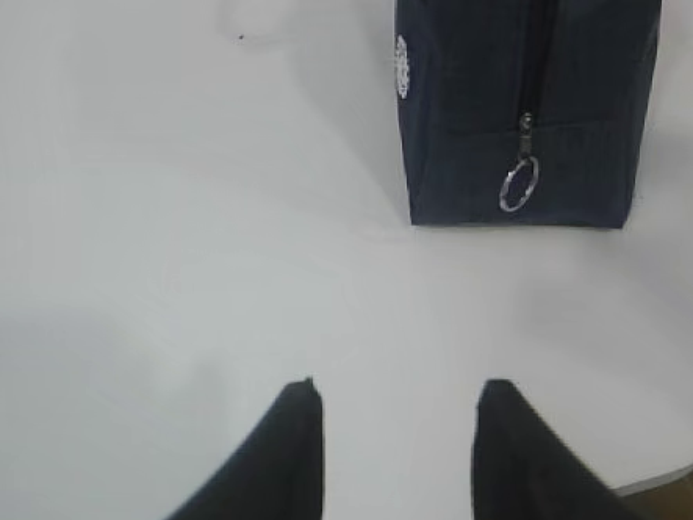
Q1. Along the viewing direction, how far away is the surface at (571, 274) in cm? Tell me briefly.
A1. The depth of the surface at (571, 274) is 43.9 centimetres.

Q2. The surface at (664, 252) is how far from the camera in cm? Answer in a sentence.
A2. Looking through the camera, the surface at (664, 252) is about 44.1 centimetres away.

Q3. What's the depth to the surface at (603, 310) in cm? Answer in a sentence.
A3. The surface at (603, 310) lies at roughly 42.3 centimetres from the camera.

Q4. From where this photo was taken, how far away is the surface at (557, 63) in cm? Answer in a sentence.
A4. The range from the camera to the surface at (557, 63) is 36.6 centimetres.

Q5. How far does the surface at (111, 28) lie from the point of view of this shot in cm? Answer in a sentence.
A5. From the viewpoint of this photo, the surface at (111, 28) is 61.2 centimetres away.

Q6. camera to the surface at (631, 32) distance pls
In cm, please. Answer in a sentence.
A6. The range from the camera to the surface at (631, 32) is 35.6 centimetres.

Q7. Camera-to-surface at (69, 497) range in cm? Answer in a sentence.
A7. Measured from the camera, the surface at (69, 497) is 39.4 centimetres away.

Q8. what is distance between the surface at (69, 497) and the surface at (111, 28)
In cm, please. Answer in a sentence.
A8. The actual distance between the surface at (69, 497) and the surface at (111, 28) is close to 37.3 centimetres.

